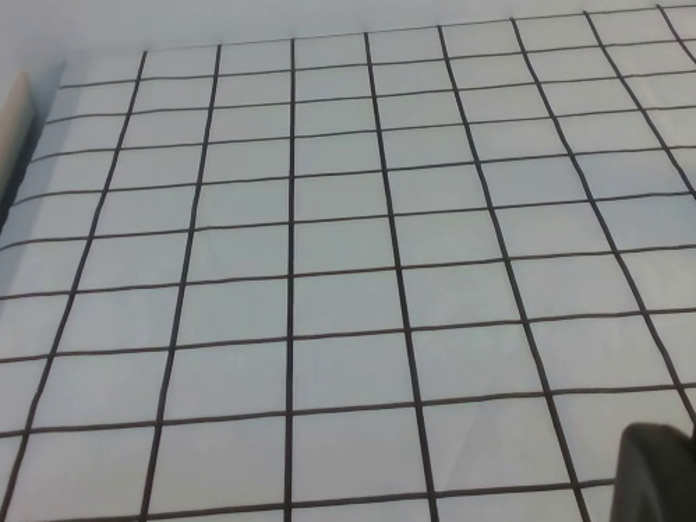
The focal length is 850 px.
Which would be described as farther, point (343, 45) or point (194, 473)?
point (343, 45)

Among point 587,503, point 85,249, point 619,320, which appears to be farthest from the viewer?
point 85,249

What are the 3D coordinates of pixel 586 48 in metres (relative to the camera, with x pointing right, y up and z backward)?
(0.155, 0.138, -0.554)

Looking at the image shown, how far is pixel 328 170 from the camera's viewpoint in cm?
46.5

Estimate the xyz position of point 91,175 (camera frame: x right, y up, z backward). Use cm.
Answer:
(-14.3, 4.8, -47.6)

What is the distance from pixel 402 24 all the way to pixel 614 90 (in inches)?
6.32

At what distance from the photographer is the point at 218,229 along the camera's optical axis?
0.430 metres

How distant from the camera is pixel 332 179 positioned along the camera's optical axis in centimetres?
45.8

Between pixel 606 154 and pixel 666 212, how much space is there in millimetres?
57

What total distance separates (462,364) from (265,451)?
88mm

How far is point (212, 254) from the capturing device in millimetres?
414

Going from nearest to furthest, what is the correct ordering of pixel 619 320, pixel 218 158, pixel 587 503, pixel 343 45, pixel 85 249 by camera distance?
pixel 587 503
pixel 619 320
pixel 85 249
pixel 218 158
pixel 343 45

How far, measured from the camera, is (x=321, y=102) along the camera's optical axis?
52.3cm

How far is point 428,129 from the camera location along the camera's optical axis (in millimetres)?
491

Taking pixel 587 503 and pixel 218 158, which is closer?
pixel 587 503

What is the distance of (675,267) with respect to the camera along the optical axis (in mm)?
386

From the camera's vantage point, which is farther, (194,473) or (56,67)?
(56,67)

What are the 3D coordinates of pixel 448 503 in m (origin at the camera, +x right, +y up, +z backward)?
(0.035, -0.085, -0.299)

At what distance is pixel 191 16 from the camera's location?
0.582 meters

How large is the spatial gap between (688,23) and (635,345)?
1.032 feet

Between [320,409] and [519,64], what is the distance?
0.994 ft

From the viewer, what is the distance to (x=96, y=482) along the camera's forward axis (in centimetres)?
31.5

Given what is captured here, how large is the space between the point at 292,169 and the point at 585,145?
0.162 meters
